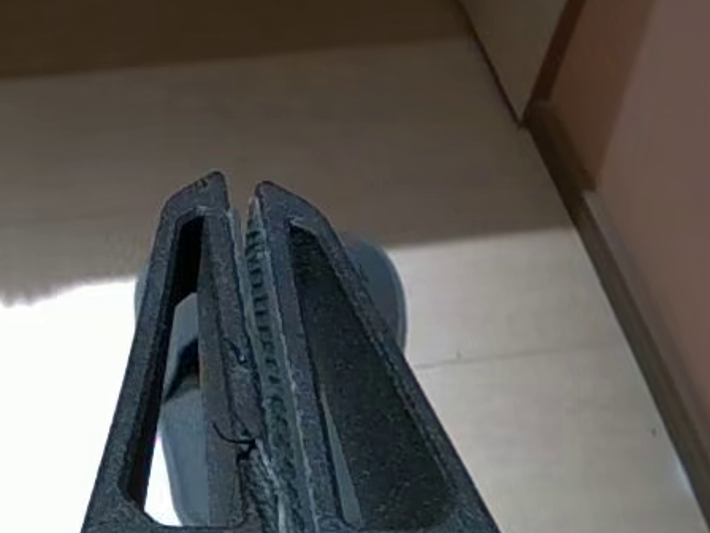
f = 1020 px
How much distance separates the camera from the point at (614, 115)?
90.2 centimetres
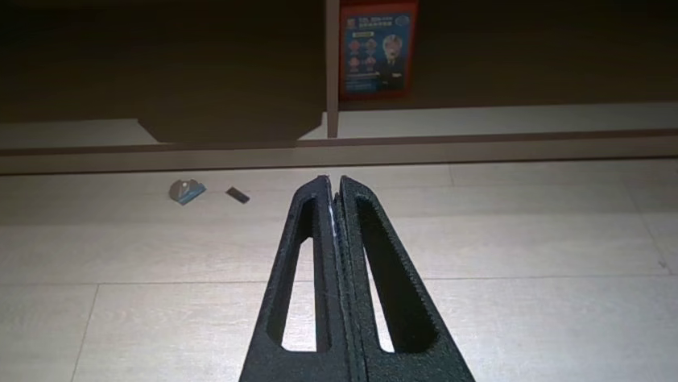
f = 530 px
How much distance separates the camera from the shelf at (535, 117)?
99.1 centimetres
